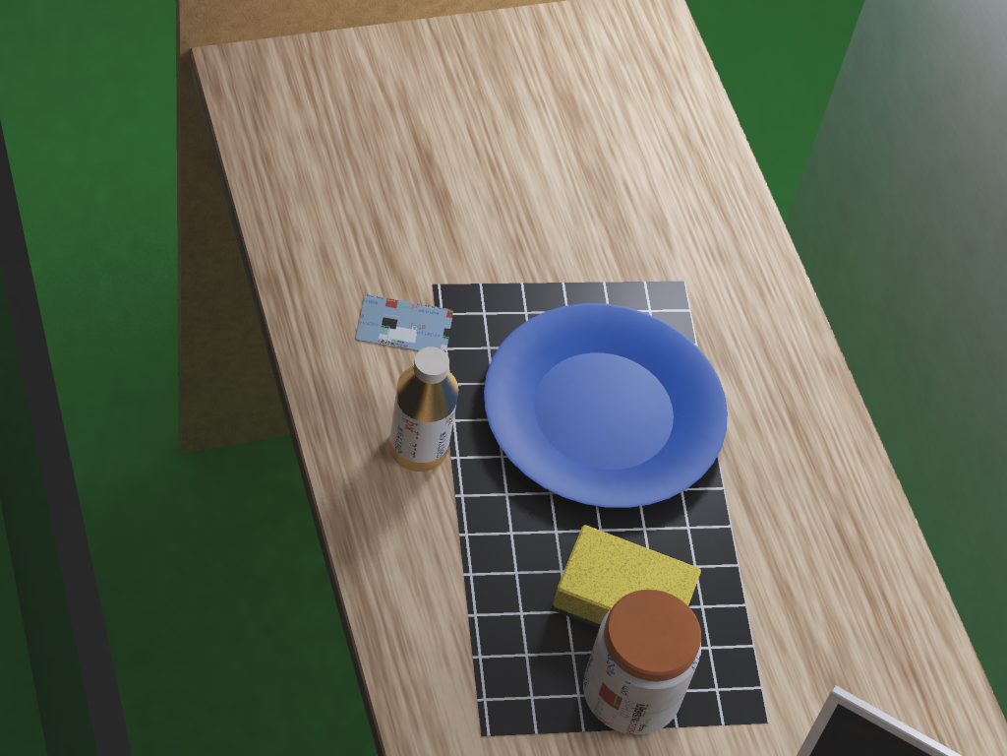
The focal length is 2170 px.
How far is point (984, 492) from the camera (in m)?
2.42
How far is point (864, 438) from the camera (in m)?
2.05
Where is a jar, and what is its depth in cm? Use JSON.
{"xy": [642, 661], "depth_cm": 176.0}
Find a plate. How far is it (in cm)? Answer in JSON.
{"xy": [606, 405], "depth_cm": 203.2}
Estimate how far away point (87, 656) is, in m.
1.37
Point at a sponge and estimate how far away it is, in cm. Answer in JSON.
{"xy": [616, 576], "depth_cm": 188.7}
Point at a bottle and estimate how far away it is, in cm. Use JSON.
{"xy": [424, 411], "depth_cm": 189.3}
